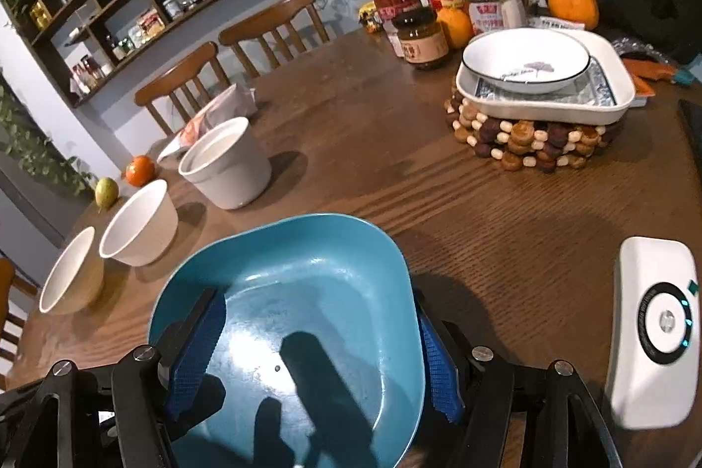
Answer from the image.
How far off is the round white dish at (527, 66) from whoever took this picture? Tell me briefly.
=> 18.7 cm.
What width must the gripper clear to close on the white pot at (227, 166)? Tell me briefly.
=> My estimate is 7.3 cm.
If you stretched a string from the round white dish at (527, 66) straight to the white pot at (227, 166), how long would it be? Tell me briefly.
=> I'd say 27.6 cm.
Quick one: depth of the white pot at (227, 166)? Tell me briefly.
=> Around 26.0 cm.
